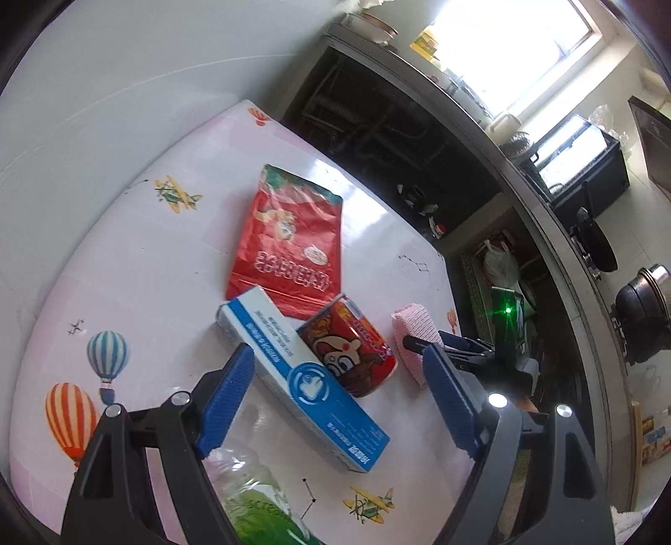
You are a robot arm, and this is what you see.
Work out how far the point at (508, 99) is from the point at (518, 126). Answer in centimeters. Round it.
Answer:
24
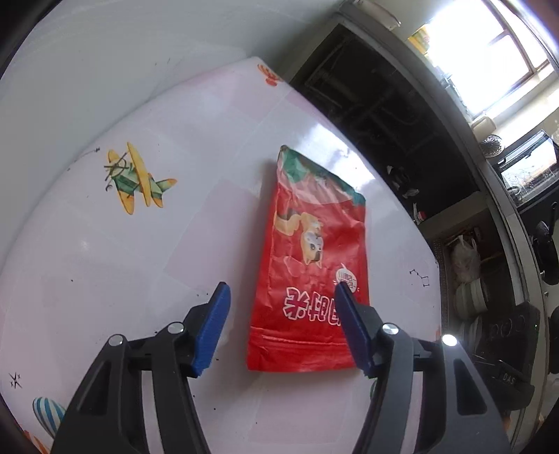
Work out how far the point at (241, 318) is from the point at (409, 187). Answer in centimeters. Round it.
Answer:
118
